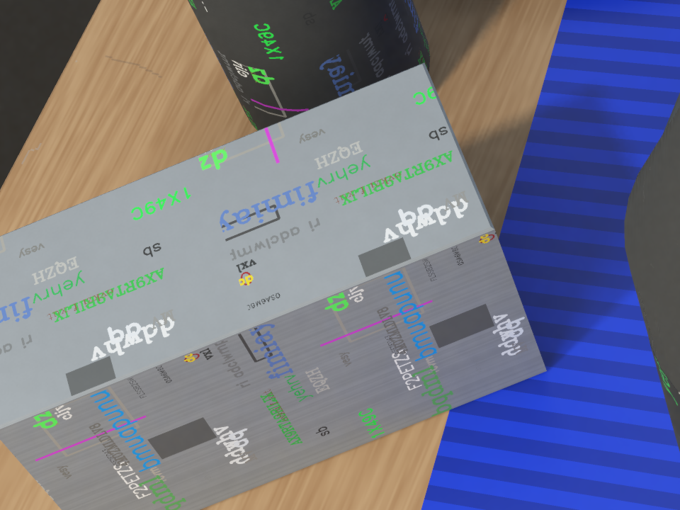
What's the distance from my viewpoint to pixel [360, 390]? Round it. 67cm
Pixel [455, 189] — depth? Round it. 63cm
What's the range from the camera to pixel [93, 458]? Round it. 65cm
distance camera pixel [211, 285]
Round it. 63cm
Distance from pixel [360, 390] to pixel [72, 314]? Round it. 9cm
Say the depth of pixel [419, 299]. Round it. 64cm
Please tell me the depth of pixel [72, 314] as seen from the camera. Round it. 64cm
